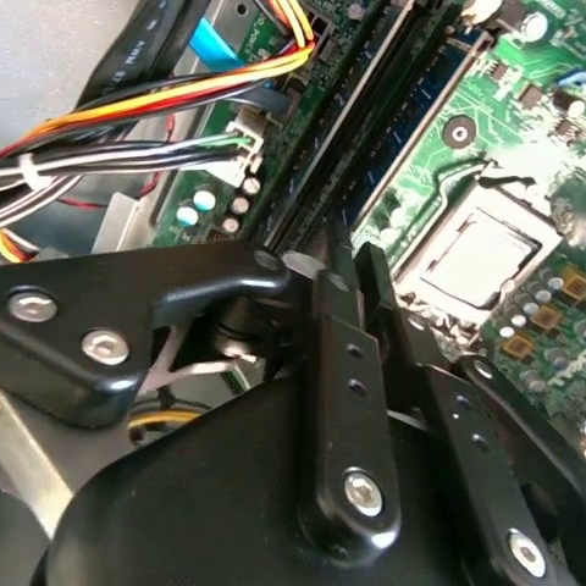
How wide do my fingers need to spread to hold the processor socket (mm)? Tell me briefly.
Answer:
Roughly 56 mm.
What is the distance between the camera and the processor socket (mm)? Tell me briefly.
Answer:
Roughly 191 mm from the viewpoint.
